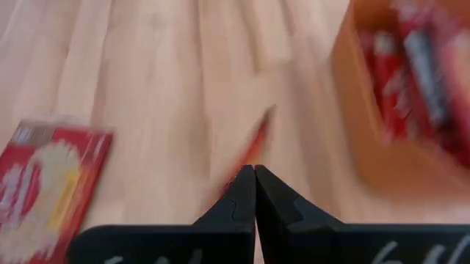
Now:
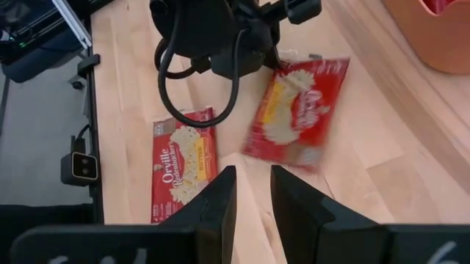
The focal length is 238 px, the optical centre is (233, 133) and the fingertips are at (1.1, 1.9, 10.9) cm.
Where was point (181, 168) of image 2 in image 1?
[29, 201]
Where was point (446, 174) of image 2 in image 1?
out of view
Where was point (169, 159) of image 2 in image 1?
[17, 182]
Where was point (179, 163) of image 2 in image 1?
[30, 193]
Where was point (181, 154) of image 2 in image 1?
[39, 181]
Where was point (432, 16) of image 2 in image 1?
[379, 145]
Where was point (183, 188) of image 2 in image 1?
[16, 235]
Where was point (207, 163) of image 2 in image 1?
[72, 206]
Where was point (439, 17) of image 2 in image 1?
[385, 149]
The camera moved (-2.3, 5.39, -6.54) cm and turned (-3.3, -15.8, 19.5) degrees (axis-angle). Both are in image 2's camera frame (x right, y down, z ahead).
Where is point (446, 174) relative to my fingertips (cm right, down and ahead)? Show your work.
In image 1: out of view, so can't triangulate
Estimated depth ≈ 25.0 cm
Right of the camera ≈ 22.7 cm
Down from the camera ≈ 4.4 cm
From the fingertips = (right, down, depth) - fingertips = (22.7, 4.4, 25.0) - (1.1, 1.9, 10.9) = (21.6, 2.5, 14.1) cm
Between the fingers? no
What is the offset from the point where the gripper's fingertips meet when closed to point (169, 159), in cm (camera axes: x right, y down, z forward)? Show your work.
In image 1: (17, 182)
Lens distortion: small
With the camera's turn undone = (17, 182) rotated by (3.3, 15.8, -19.5) degrees = (136, 208)
Parallax in y = 208 - 159 = 49 px
Pixels from centre = 208 - 133 = 75 px
Depth = (focal length · move down - pixels from centre · move ahead) / parallax = (238 · 5.39 - 75 · (-6.54)) / 49 = (1282.82 - (-490.5)) / 49 = 1773.32 / 49 = 36.2 cm
Right of the camera = (x - centre x) · depth / focal length = (169 - 233) · 36.2 / 238 = -9.7 cm
Down from the camera = (y - centre y) · depth / focal length = (159 - 133) · 36.2 / 238 = 4.0 cm
From the fingertips = (right, down, depth) - fingertips = (-9.7, 4.0, 36.2) - (1.1, 1.9, 10.9) = (-10.8, 2.1, 25.3) cm
Between the fingers? no
